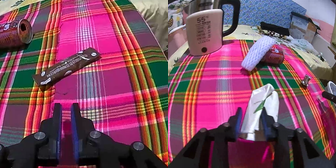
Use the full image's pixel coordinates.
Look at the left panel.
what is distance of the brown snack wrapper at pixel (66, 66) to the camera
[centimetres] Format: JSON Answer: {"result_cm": 18.3}
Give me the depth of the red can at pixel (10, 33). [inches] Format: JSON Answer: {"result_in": 8.7}
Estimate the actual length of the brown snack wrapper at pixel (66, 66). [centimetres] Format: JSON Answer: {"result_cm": 9.2}
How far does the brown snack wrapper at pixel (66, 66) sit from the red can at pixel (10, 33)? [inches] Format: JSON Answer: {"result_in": 4.6}
